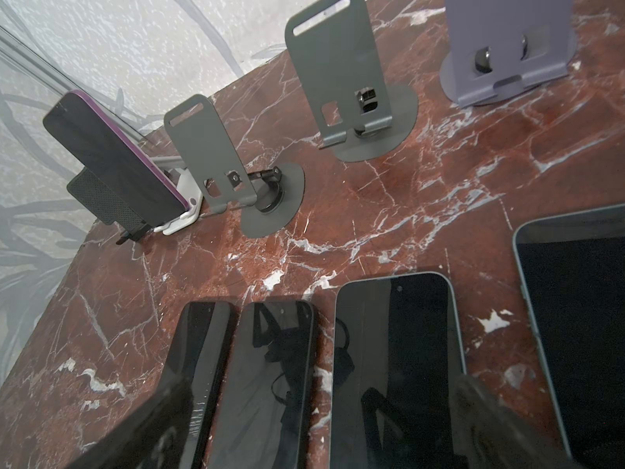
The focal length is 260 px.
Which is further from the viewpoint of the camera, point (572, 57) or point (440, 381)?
point (572, 57)

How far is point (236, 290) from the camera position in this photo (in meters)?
0.247

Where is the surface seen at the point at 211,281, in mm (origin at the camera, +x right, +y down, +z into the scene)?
(-102, 45, 271)

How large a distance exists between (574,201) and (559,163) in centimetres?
2.4

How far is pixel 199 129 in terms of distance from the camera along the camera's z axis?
20.7cm

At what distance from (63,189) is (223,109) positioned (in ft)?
1.460

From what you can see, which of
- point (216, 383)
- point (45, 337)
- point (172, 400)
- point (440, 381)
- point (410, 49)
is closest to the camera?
point (172, 400)

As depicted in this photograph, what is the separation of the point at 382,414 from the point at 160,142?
2.047 ft

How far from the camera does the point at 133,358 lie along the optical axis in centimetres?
28.6

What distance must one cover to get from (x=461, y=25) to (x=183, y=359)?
1.007ft

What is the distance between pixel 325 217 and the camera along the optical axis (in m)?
0.225

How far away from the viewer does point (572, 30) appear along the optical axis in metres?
0.176

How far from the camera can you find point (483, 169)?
0.552 ft

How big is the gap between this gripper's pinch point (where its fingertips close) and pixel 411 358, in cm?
6.7

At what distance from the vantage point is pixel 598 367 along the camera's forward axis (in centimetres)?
10.1

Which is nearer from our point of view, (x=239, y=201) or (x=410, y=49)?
(x=239, y=201)

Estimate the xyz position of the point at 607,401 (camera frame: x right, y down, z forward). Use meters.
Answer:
(0.111, 0.059, 0.096)

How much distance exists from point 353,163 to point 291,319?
135 mm

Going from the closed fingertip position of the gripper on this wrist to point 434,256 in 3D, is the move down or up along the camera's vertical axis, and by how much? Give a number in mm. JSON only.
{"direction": "up", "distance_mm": 38}

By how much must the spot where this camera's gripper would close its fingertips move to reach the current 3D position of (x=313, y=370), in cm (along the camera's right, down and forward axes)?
(-0.1, 3.1, 7.6)

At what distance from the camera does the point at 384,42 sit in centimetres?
29.1

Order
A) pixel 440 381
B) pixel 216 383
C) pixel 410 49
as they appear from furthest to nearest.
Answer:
pixel 410 49 → pixel 216 383 → pixel 440 381

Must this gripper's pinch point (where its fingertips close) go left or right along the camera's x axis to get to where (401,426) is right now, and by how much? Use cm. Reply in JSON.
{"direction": "right", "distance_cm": 4.2}

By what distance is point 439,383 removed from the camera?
0.414ft

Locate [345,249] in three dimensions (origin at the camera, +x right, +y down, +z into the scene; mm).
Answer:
(25, 11, 200)

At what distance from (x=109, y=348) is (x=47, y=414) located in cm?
11.7
